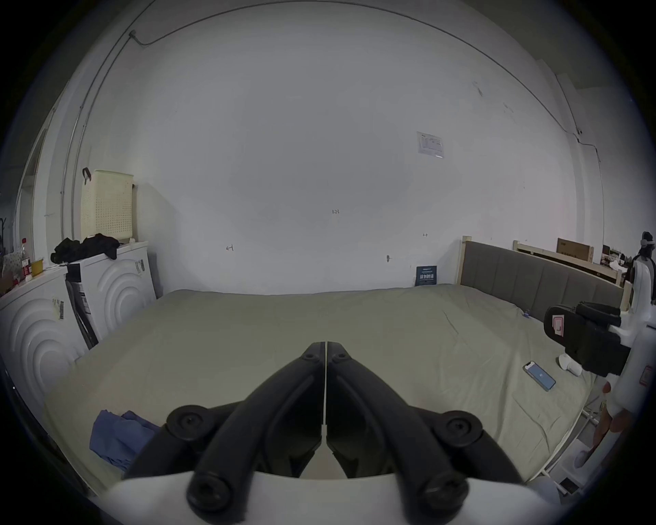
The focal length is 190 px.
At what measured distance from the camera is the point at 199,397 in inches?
13.34

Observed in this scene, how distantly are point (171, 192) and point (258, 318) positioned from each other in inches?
39.93

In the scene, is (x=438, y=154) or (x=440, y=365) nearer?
(x=440, y=365)

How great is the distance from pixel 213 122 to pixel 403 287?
1.667 m

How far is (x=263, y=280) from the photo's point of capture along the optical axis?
1.129m

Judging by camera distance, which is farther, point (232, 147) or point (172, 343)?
point (232, 147)

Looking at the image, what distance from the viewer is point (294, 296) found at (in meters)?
1.033

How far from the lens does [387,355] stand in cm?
55.2

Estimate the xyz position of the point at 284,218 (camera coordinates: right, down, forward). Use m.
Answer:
(-0.249, -0.255, 1.067)

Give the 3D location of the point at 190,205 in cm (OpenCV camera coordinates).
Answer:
(-85.8, -35.8, 97.9)

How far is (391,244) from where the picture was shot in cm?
117.0

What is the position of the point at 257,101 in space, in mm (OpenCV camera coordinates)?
(-441, -1006, 873)

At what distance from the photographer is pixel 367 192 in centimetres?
108.3

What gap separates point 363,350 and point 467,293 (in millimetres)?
832

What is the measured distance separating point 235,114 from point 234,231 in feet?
2.473

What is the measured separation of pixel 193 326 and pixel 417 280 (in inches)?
52.04

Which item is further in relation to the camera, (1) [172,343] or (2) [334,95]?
(2) [334,95]

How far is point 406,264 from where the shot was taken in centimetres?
121.0

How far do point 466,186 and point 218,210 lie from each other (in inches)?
67.38

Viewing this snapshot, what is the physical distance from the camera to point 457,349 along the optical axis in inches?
20.85

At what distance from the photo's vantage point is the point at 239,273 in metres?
1.106

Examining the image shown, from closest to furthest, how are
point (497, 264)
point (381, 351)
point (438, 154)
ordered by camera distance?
1. point (381, 351)
2. point (497, 264)
3. point (438, 154)

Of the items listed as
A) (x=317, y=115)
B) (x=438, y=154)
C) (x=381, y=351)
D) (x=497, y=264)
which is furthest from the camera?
(x=438, y=154)
